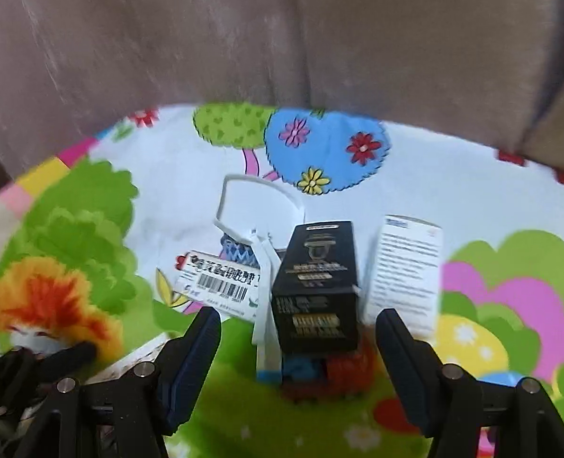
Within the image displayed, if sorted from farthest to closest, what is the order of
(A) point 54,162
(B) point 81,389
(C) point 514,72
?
(A) point 54,162 > (C) point 514,72 > (B) point 81,389

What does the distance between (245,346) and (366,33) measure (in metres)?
0.215

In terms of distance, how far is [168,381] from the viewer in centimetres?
7.1

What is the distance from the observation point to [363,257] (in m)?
0.197

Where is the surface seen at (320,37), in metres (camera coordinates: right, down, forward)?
(0.025, -0.132, 0.168)

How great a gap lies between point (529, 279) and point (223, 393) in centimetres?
22.0

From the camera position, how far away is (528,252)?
0.495 feet

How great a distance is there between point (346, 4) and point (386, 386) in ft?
0.760

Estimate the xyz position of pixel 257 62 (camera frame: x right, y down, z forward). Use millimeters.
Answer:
(-24, -150, 233)

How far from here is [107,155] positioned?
22.8cm

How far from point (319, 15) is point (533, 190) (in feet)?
0.624

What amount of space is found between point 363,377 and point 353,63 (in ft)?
0.643

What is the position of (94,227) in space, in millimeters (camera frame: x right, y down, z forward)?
(-144, -2, 191)

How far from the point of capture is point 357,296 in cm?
11.6

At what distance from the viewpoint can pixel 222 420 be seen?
14.4cm

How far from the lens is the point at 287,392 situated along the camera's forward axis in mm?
144

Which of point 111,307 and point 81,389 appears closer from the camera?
point 81,389

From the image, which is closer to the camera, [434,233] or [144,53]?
[434,233]

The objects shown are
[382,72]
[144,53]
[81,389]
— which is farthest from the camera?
[144,53]

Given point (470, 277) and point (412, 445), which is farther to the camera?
point (470, 277)

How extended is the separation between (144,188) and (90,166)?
5.8 centimetres

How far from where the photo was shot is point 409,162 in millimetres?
187

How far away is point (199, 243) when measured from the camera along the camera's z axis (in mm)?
224
